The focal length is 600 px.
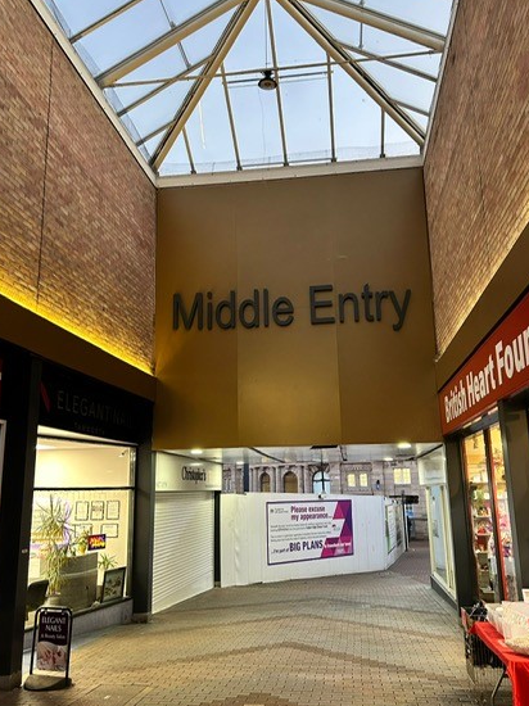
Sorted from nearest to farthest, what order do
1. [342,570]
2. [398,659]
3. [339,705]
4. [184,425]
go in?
[339,705] < [398,659] < [184,425] < [342,570]

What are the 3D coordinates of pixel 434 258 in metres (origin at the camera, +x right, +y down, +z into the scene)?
(3.19, -1.77, 11.25)

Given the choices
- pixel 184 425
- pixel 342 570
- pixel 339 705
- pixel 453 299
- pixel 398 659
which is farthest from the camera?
pixel 342 570

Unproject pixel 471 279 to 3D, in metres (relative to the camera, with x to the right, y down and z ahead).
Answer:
(2.86, -1.02, 8.26)

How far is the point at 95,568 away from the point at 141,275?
17.7 feet

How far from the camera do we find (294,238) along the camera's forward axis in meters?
12.2

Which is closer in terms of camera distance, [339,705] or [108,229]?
[339,705]

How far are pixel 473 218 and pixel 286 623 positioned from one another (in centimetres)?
697

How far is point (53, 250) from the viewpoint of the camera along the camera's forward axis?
8444 millimetres

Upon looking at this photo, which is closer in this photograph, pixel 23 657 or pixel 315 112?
pixel 23 657

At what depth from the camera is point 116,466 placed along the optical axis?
10497 mm

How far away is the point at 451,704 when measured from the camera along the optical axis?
5.92 m

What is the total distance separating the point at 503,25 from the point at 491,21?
60 centimetres

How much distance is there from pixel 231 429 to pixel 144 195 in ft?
16.5

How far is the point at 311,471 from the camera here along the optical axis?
4190 centimetres

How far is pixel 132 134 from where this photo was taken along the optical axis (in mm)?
11886

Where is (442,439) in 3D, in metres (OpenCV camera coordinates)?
(3.22, 1.57, 10.84)

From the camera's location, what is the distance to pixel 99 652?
8.16 metres

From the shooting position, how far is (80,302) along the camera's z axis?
9.12 metres

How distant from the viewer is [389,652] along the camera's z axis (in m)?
7.95

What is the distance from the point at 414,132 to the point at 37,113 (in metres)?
7.47

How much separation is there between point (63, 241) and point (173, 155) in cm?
513

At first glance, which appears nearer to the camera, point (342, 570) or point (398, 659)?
point (398, 659)
